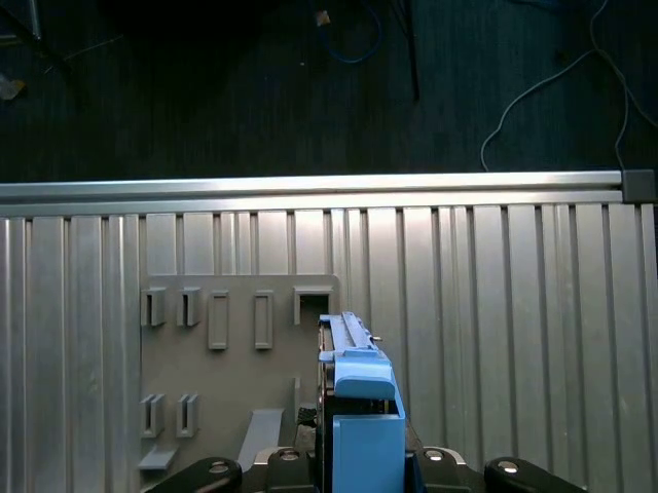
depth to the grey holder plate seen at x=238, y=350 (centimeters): 42.3
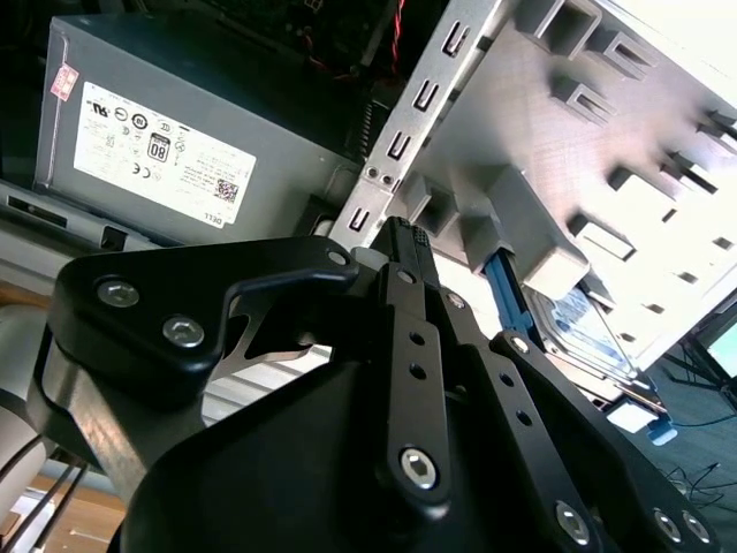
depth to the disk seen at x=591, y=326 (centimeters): 32.6
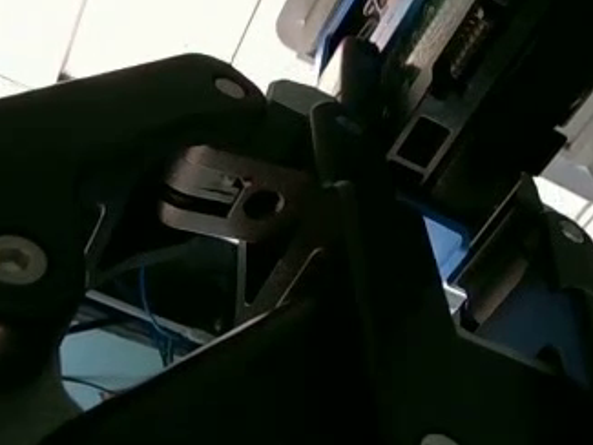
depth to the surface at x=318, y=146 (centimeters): 11.0
